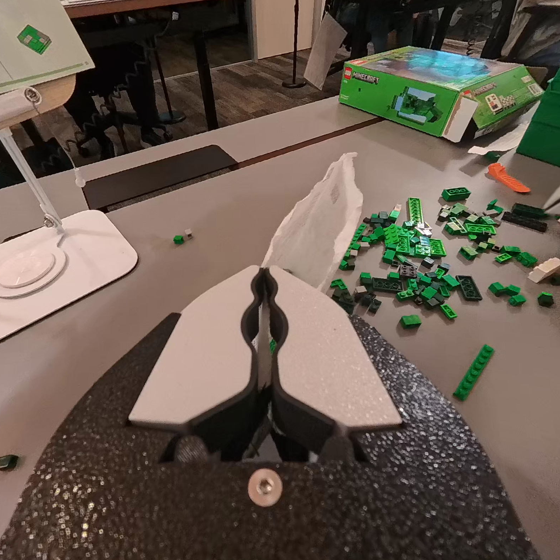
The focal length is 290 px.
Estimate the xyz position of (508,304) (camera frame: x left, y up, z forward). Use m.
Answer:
(-0.232, -0.025, 0.311)

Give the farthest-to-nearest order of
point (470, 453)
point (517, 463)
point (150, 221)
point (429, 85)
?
point (429, 85) > point (150, 221) > point (517, 463) > point (470, 453)

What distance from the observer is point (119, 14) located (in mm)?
1199

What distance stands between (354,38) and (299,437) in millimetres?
2968

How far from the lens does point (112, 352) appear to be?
26.5 cm

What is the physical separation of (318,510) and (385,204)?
0.435 meters

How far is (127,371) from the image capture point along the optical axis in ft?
0.236

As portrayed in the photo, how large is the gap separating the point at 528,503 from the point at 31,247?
552mm

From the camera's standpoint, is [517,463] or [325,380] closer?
[325,380]

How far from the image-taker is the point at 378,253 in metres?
0.361

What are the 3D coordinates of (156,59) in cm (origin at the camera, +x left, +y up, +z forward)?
(96.9, 171.0, 220.7)

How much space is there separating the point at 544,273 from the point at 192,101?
3.253m

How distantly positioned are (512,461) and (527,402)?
0.055 metres

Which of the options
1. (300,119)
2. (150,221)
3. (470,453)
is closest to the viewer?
(470,453)

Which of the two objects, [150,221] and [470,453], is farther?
[150,221]

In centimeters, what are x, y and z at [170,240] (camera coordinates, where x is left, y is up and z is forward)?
(14.9, 5.2, 37.4)

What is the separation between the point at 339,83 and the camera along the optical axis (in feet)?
9.717

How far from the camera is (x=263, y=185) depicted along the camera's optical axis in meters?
0.465

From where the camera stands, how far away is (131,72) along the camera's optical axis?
1321mm

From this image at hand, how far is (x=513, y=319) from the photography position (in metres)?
0.299

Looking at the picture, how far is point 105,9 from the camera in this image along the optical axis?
1.123 meters

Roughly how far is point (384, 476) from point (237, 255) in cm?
32.1

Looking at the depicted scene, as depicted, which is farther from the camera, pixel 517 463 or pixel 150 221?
pixel 150 221
